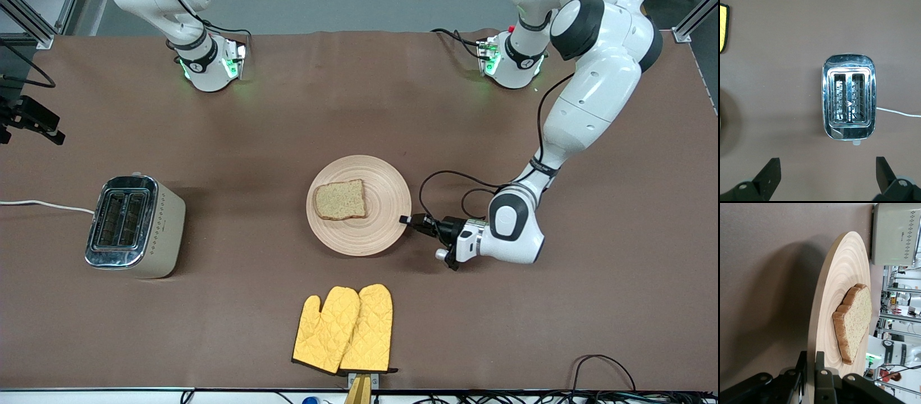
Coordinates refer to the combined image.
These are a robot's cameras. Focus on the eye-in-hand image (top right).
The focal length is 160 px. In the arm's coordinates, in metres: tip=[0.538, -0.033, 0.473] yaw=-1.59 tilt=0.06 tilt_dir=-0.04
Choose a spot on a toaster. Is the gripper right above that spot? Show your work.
Toaster: pixel (849, 102)
Going straight down, the gripper lands at: (834, 115)
Offset right in the image: about 0.044 m
Offset up in the image: about 0.037 m
Image right, in the arm's axes = (cos(yaw), sin(yaw)) = (cos(-1.59), sin(-1.59)) = (-0.019, -1.000)
Image up, in the arm's axes = (-sin(yaw), cos(yaw)) = (1.000, -0.019)
Move = offset right * image right + offset up * image up = 0.044 * (-0.019, -1.000) + 0.037 * (1.000, -0.019) = (0.036, -0.045) m
New position = tip + move = (0.538, -0.033) + (0.036, -0.045) = (0.574, -0.078) m
Distance to move = sqrt(0.036^2 + (-0.045)^2) = 0.058 m
Lined up (within 0.02 m)? 0.058 >= 0.02, so no
